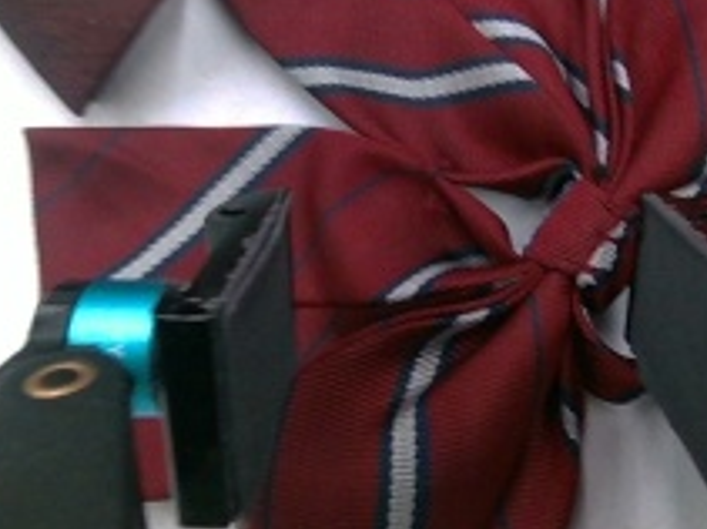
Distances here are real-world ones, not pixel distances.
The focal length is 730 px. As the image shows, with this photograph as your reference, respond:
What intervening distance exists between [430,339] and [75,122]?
81 millimetres

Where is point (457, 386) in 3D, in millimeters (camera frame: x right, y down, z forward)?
(13, 15, 89)

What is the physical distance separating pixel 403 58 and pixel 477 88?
0.014 metres

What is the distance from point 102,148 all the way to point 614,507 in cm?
10.1

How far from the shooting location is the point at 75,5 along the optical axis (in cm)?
11.7

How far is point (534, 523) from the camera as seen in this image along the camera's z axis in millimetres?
97

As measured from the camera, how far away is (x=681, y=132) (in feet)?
0.306

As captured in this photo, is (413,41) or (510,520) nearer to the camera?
(510,520)

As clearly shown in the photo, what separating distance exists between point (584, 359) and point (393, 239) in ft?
0.120

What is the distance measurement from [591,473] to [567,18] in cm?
7.5

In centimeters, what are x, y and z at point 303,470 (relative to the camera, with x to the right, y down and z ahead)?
(-0.6, 2.5, 9.0)

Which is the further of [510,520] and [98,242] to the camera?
[98,242]

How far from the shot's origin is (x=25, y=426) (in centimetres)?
6.1

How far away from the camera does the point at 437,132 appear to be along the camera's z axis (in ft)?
0.395

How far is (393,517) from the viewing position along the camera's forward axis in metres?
0.089

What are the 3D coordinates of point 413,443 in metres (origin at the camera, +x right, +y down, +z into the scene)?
(0.008, 0.022, 0.090)

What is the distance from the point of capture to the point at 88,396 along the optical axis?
6.4cm

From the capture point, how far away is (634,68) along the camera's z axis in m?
0.113

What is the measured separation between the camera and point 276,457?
0.090m

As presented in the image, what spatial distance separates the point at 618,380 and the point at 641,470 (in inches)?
1.13

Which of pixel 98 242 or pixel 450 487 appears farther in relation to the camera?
pixel 98 242
